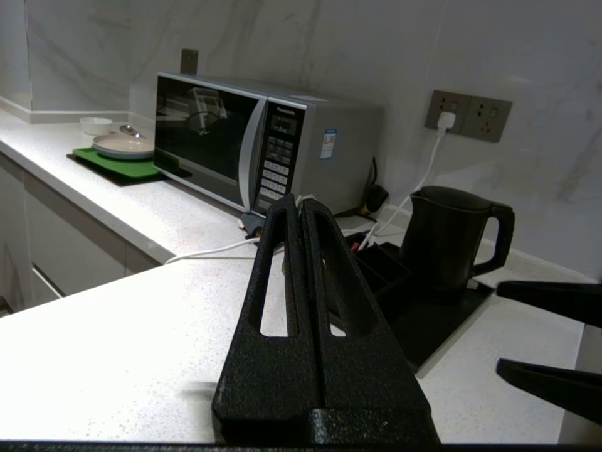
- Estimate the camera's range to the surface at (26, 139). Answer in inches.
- Its depth is about 49.3 in.
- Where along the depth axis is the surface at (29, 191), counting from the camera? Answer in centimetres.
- Roughly 119.4 cm from the viewpoint.
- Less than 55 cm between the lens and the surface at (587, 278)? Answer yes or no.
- no
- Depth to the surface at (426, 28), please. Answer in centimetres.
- Depth: 97.3 cm.
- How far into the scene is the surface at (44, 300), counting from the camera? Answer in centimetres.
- Maybe 131.2 cm.
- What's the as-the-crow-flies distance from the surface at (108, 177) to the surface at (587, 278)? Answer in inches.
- That's roughly 45.1 in.
